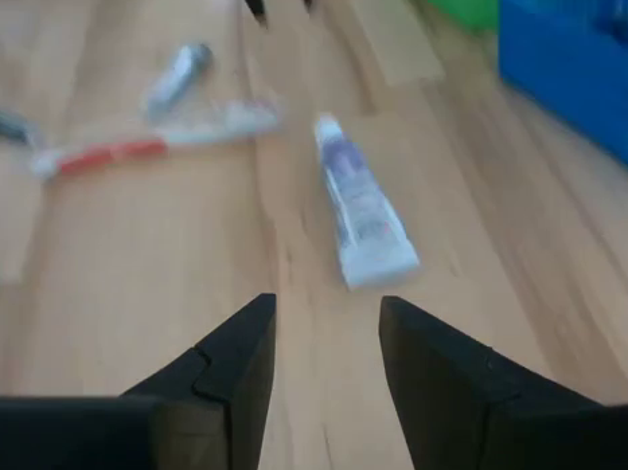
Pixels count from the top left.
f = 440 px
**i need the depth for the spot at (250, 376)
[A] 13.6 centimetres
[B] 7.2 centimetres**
B

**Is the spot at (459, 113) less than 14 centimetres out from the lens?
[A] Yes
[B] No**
B

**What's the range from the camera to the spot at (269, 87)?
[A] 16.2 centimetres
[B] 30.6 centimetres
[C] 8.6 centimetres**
B

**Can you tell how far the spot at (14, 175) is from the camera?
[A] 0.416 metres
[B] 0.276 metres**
B

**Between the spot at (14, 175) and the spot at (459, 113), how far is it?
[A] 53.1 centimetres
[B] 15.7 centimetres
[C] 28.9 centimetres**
C

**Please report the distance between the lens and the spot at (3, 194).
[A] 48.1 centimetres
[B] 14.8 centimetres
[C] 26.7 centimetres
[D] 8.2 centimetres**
C

